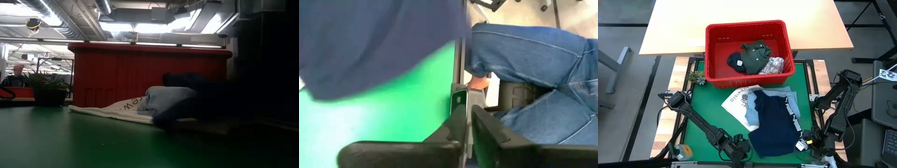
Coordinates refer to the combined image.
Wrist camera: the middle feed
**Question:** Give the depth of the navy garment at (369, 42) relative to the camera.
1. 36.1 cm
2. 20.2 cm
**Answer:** 2.

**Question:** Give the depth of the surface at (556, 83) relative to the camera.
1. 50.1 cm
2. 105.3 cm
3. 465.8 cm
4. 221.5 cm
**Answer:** 1.

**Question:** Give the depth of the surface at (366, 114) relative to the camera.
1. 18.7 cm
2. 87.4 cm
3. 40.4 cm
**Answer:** 1.

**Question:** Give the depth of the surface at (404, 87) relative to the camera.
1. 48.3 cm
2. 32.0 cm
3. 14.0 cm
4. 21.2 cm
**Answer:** 4.

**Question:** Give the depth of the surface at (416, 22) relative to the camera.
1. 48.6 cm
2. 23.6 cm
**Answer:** 2.

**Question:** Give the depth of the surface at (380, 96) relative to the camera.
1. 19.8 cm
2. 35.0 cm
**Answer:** 1.

